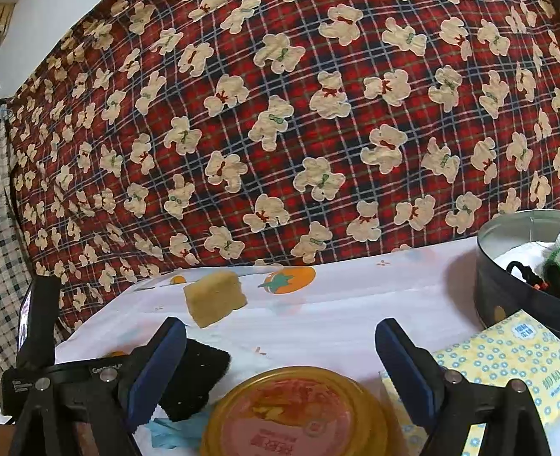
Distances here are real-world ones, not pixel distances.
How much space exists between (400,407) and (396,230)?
34.0 centimetres

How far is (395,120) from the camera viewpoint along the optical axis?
0.34 metres

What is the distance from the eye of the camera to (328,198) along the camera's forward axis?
39.8 centimetres

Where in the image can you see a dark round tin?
(541, 296)

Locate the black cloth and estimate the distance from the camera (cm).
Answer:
(196, 377), 19.8 cm

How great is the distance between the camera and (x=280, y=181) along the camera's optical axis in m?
0.41

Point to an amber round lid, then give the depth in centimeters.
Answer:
(294, 428), 11.1 centimeters

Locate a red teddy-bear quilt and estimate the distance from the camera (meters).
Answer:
(298, 104), 0.359 meters

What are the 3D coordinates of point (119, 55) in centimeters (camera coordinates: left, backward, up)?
(34.6, -39.7, 38.6)

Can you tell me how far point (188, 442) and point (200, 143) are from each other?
16.18 inches

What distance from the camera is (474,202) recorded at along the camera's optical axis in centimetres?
35.9

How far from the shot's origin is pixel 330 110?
353mm

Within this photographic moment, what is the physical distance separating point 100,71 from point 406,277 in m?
0.74

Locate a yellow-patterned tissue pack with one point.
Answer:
[507,364]

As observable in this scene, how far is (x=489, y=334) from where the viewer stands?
0.12 metres

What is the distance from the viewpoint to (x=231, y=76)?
36.0 cm

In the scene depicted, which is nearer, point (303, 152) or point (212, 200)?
point (303, 152)

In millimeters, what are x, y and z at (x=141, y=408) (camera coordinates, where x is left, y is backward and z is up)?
(46, -61, -58)

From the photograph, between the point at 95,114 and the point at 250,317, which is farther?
the point at 95,114

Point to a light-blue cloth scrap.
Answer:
[172, 428]

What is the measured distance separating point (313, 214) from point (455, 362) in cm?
31.8

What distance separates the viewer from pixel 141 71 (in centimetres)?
39.3

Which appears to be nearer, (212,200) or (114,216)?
(212,200)
